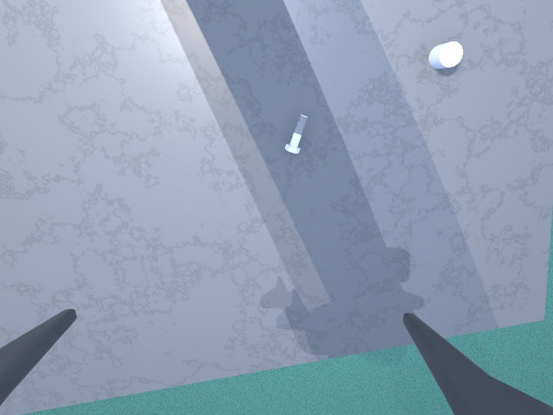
the depth at the bolt at pixel (296, 136)? (in centimetres) Round it. Return JSON. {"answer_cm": 37}
Distance of the cap at pixel (445, 55) from camera < 70 cm? Return JSON. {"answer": true}
For this image, determine the depth of pixel (196, 397). (in centimetres) Round it. Return JSON. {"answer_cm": 155}
Depth reading at pixel (245, 244)? (in centimetres) Round it. Return JSON. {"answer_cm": 43}
